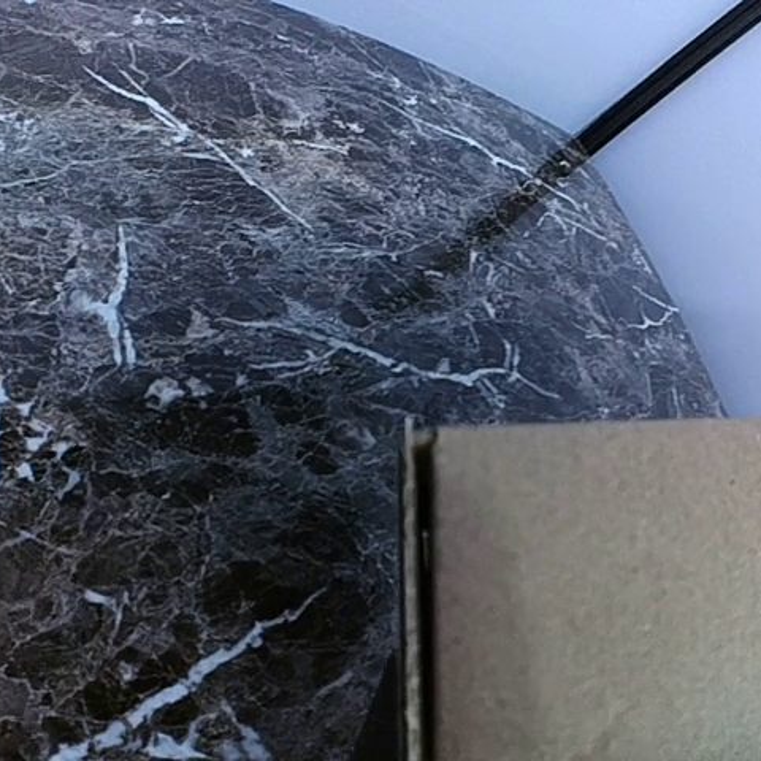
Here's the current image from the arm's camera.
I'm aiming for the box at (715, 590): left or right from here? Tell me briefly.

Should be right.

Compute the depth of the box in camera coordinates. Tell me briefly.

5 cm or so.

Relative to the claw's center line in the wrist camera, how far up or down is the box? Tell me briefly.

Nudge it 5 cm up.

